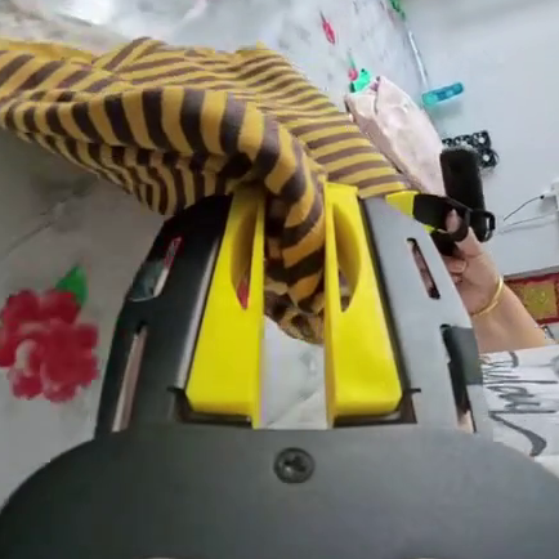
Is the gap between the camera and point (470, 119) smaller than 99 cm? no
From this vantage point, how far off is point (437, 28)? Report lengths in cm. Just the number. 179.3
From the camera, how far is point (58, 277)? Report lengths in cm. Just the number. 24.3
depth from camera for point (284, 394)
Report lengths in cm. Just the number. 45.7
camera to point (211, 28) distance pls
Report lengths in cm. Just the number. 40.5
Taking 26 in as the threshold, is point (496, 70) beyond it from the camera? yes
